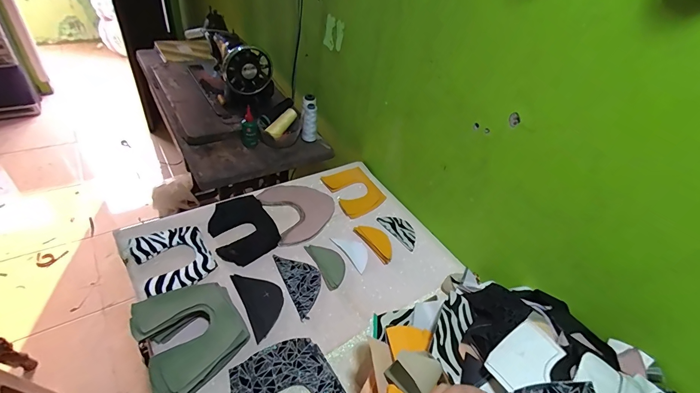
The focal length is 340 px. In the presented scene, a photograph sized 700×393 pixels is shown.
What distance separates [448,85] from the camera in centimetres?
66.8

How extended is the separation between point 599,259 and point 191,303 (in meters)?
0.646

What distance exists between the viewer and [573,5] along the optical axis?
1.484 feet

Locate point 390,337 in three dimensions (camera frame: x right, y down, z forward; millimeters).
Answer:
(57, 199, 486)

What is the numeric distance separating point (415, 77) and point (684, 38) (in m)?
0.426

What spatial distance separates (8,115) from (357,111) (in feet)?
7.503

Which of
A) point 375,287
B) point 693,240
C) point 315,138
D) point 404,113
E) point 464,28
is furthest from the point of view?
point 315,138

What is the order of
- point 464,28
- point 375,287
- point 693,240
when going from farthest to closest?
point 375,287
point 464,28
point 693,240

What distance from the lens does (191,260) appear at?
675mm

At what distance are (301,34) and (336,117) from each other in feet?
0.850

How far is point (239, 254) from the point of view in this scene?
0.702 m

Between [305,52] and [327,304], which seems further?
[305,52]

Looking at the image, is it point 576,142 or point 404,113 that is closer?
point 576,142

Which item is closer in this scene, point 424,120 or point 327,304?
point 327,304

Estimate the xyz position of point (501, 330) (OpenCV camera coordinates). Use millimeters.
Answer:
(195, 172, 444)

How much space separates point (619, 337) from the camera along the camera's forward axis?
52.7cm

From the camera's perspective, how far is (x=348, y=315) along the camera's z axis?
634 mm

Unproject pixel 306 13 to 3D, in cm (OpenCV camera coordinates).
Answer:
(-12.1, -51.2, 96.6)

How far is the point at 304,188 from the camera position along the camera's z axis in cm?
86.2

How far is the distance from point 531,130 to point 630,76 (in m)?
0.148

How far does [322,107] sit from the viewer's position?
108.7cm

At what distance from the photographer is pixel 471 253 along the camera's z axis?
2.407 ft

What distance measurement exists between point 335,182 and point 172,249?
403 mm
